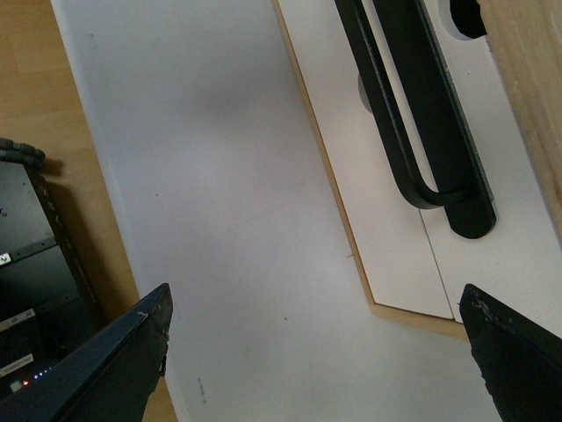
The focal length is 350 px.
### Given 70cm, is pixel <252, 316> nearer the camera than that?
Yes

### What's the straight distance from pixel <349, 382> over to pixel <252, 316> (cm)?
10.9cm

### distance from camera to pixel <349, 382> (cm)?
31.6cm

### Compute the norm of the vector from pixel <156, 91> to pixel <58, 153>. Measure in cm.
81.4cm

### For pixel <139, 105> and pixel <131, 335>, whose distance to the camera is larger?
Pixel <139, 105>

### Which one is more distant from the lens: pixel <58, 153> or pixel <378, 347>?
Pixel <58, 153>

